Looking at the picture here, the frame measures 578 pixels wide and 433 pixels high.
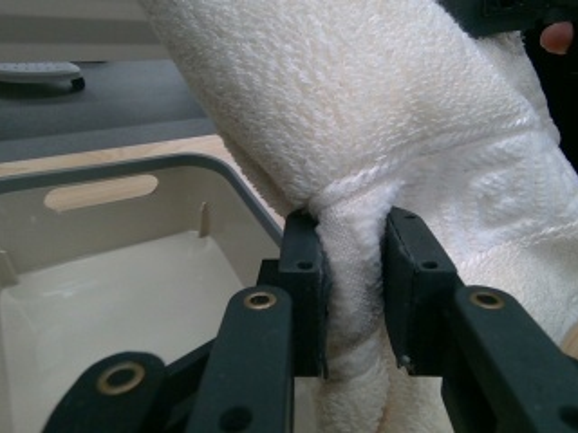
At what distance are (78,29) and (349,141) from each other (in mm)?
1421

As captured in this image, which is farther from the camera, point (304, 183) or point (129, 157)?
point (129, 157)

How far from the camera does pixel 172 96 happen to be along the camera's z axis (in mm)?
1844

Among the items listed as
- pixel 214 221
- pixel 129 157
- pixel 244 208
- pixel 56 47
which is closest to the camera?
pixel 244 208

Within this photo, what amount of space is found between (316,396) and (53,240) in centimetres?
30.6

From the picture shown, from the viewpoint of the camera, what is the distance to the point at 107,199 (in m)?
0.34

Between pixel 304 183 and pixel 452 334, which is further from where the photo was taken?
pixel 304 183

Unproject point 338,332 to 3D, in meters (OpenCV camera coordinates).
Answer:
(0.012, 0.027, 0.091)

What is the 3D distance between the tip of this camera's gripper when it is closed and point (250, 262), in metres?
0.23

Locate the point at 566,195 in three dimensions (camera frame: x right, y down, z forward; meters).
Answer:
(0.093, -0.007, 0.125)

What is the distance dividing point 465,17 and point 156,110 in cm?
172.9

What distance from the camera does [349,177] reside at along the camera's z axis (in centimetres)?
9.4

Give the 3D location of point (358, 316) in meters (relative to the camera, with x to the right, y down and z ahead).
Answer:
(0.016, 0.024, 0.091)

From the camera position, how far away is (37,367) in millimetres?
275

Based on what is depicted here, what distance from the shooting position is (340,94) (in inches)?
4.41

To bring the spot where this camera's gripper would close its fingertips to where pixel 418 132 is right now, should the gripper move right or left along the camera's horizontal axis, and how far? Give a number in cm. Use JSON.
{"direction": "right", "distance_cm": 1.9}

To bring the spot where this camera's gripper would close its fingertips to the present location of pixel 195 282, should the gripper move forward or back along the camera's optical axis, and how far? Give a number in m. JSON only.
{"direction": "forward", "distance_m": 0.238}

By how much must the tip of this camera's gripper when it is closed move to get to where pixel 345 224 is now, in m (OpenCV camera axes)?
(-0.003, -0.006, -0.020)

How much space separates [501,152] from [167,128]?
1650 millimetres

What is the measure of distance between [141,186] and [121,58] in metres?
1.18

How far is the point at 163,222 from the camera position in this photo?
1.222 ft

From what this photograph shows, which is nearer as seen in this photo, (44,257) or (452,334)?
(452,334)

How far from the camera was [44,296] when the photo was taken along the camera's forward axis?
12.39 inches

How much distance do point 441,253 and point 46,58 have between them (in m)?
1.46

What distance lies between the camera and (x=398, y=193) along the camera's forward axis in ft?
0.36

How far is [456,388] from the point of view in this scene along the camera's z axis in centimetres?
7.1

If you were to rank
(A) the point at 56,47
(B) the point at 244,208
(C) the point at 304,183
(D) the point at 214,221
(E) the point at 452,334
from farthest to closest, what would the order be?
(A) the point at 56,47
(D) the point at 214,221
(B) the point at 244,208
(C) the point at 304,183
(E) the point at 452,334
